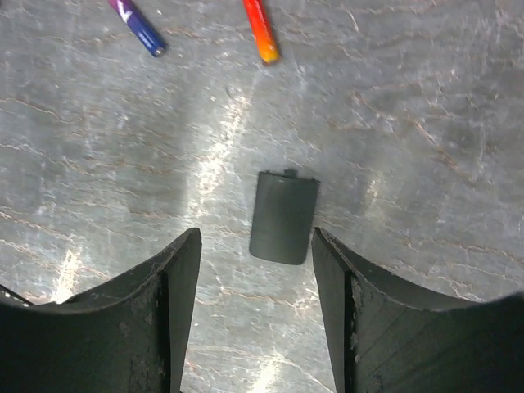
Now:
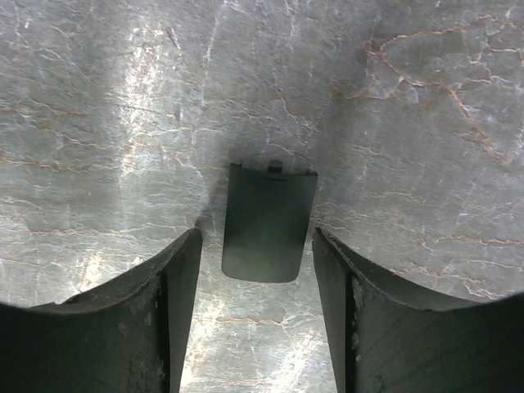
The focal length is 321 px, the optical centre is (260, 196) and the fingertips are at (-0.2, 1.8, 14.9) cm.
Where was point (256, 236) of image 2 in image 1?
[275, 225]
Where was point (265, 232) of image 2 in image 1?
[281, 223]
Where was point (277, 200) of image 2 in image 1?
[288, 198]
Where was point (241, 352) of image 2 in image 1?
[261, 328]
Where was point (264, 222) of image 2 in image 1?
[280, 215]
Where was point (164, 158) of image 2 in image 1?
[216, 166]
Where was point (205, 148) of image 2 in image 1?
[244, 161]
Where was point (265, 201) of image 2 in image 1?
[280, 199]
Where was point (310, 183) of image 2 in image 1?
[313, 186]
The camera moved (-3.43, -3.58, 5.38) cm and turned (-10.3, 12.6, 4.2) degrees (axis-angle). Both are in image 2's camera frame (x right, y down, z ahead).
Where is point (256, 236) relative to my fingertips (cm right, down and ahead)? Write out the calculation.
In image 1: (275, 225)
Lens distortion: small
Corrected for the turn = (275, 225) rotated by (10.3, -12.6, -4.2) degrees = (204, 168)
Shift in y = 168 - 236 = -68 px
Pixels from centre = 168 - 196 = -28 px
Depth = (focal length · move down - pixels from centre · move ahead) / shift = (321 · (-3.58) - (-28) · 5.38) / (-68) = (-1149.18 - (-150.64)) / (-68) = -998.54 / (-68) = 14.7 cm
Right of the camera = (x - centre x) · depth / focal length = (256 - 260) · 14.7 / 321 = -0.2 cm
Down from the camera = (y - centre y) · depth / focal length = (236 - 196) · 14.7 / 321 = 1.8 cm
Offset = (right, down, depth) - fingertips = (-0.2, 1.8, 14.7) - (-0.2, 1.8, 14.9) = (0.0, 0.0, -0.2) cm
Between the fingers? yes
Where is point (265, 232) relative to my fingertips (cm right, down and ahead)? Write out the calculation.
In image 1: (281, 223)
Lens distortion: small
Corrected for the turn = (281, 223) rotated by (10.3, -12.6, -4.2) degrees = (210, 166)
Shift in y = 166 - 232 = -66 px
Pixels from centre = 166 - 196 = -30 px
Depth = (focal length · move down - pixels from centre · move ahead) / shift = (321 · (-3.58) - (-30) · 5.38) / (-66) = (-1149.18 - (-161.4)) / (-66) = -987.78 / (-66) = 15.0 cm
Right of the camera = (x - centre x) · depth / focal length = (265 - 260) · 15.0 / 321 = 0.2 cm
Down from the camera = (y - centre y) · depth / focal length = (232 - 196) · 15.0 / 321 = 1.7 cm
Offset = (right, down, depth) - fingertips = (0.2, 1.7, 15.0) - (-0.2, 1.8, 14.9) = (0.4, -0.1, 0.1) cm
Between the fingers? yes
